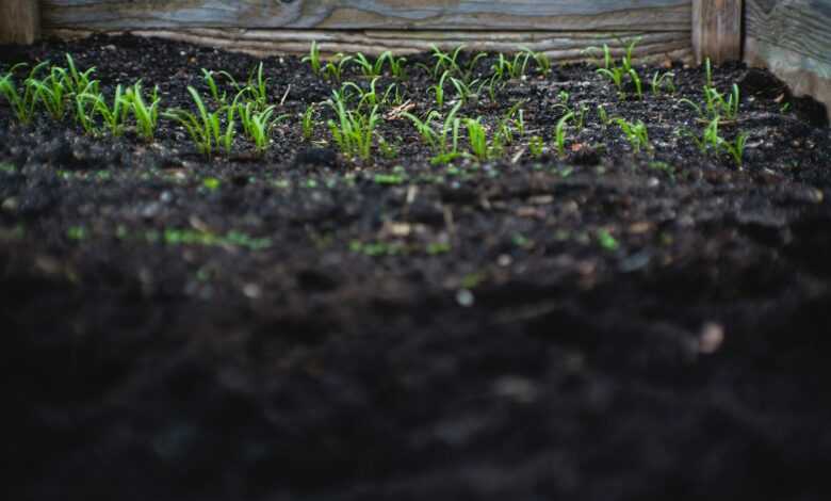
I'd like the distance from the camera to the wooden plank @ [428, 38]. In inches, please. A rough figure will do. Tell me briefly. Roughly 61 in.
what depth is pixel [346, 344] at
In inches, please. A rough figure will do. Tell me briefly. Looks like 33 in.
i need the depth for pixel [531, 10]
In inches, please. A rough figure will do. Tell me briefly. Roughly 60 in from the viewpoint.
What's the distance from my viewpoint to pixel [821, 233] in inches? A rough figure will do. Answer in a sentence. That's 38 in.
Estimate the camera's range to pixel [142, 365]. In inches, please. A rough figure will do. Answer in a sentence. It's about 32 in away.
